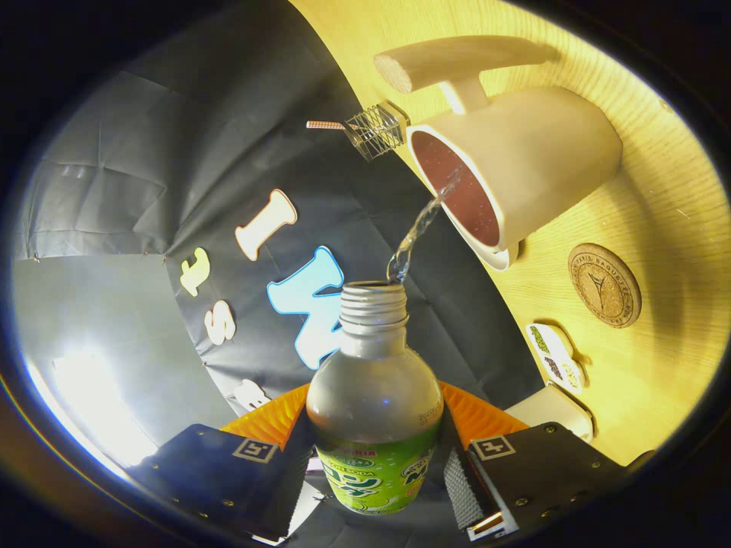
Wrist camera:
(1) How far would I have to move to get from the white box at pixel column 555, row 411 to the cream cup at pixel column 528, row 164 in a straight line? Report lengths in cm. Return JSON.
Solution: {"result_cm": 46.6}
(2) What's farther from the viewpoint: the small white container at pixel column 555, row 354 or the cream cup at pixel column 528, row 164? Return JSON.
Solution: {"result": "small white container"}
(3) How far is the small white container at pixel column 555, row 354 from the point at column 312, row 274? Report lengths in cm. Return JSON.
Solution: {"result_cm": 66.1}
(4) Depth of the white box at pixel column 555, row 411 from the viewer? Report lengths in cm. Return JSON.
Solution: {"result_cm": 27.1}
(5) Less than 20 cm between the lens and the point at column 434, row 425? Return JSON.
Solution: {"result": true}
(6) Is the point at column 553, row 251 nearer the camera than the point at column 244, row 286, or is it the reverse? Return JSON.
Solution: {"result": "point at column 553, row 251"}
